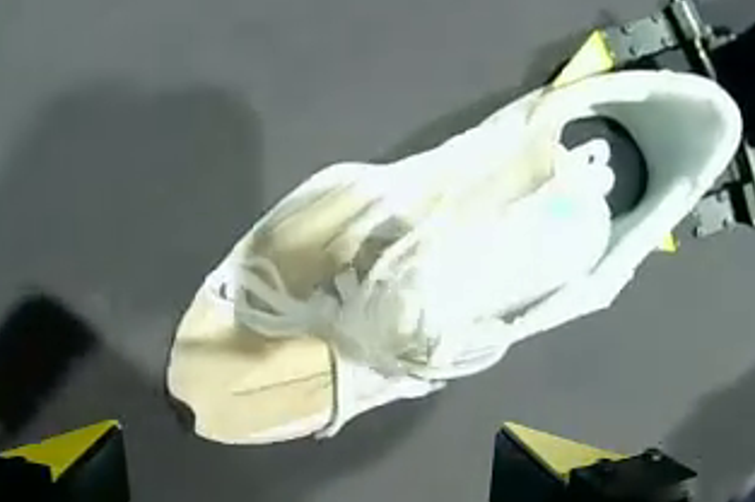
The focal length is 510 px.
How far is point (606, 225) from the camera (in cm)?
18.2
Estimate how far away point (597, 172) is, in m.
0.238
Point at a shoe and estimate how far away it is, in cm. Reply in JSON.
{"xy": [389, 281], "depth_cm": 18.0}
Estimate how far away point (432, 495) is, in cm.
28.4
